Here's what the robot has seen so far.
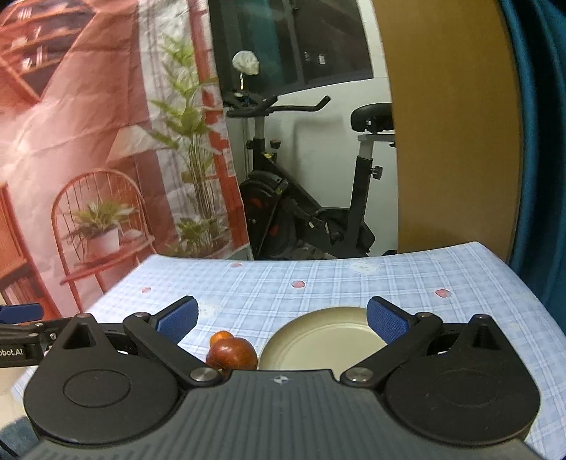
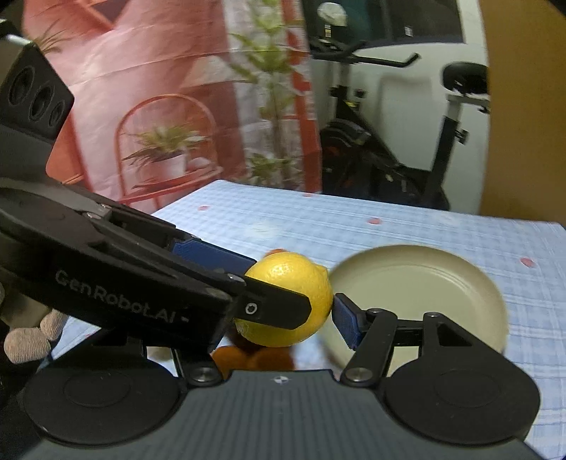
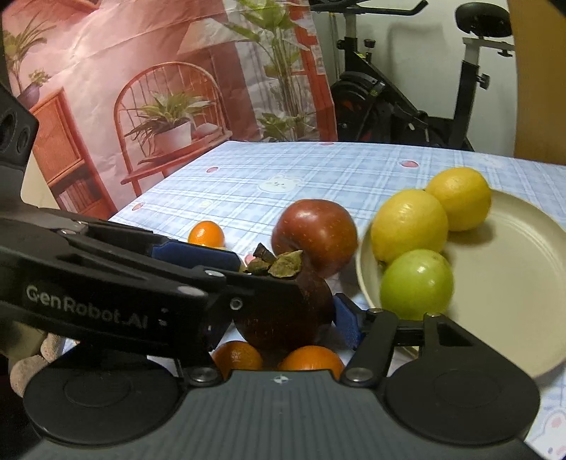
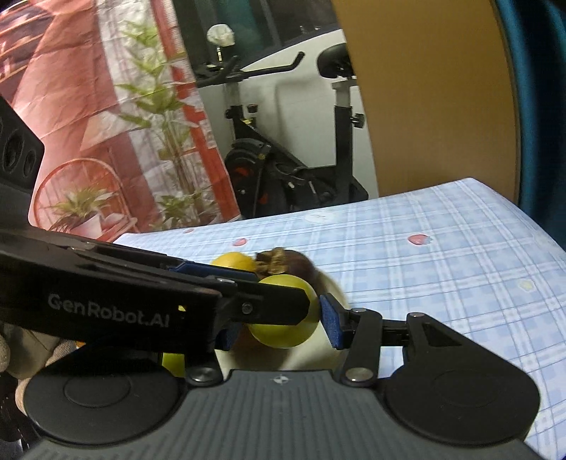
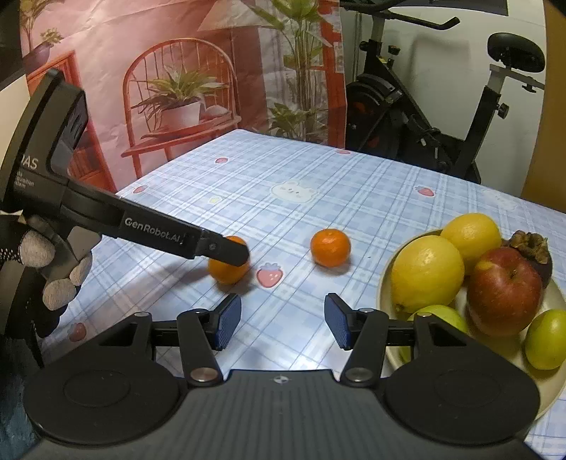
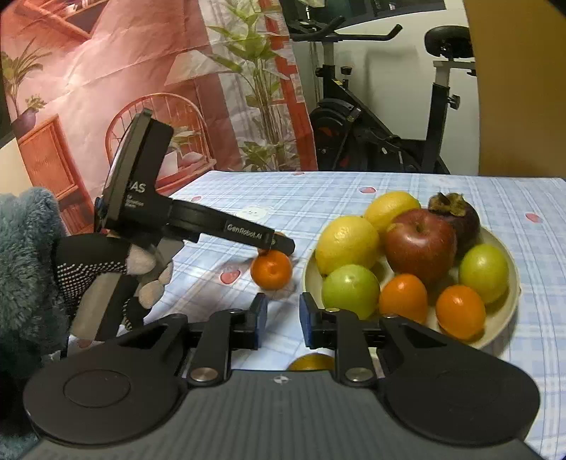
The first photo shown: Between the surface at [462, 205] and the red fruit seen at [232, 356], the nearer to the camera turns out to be the red fruit seen at [232, 356].
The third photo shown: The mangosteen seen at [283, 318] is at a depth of 5 inches.
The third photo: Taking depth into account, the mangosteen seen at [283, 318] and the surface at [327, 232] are 3 inches apart.
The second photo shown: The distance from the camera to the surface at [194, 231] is 18 inches.
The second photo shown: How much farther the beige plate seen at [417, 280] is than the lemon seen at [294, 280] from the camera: 6 inches.
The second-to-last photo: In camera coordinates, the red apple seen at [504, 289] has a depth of 5 inches.
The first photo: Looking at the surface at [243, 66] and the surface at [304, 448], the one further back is the surface at [243, 66].
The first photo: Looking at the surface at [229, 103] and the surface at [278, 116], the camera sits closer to the surface at [229, 103].
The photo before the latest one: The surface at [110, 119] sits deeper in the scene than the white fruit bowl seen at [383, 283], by 20 inches.
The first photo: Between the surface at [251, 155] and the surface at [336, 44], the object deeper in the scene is the surface at [251, 155].
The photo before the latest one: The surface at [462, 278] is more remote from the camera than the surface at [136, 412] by 5 inches.
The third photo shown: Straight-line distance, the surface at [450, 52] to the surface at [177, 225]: 50 inches.
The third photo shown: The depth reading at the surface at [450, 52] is 30 inches.
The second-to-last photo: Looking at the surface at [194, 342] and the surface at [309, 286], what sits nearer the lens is the surface at [194, 342].
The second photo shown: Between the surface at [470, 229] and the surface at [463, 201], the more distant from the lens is the surface at [463, 201].
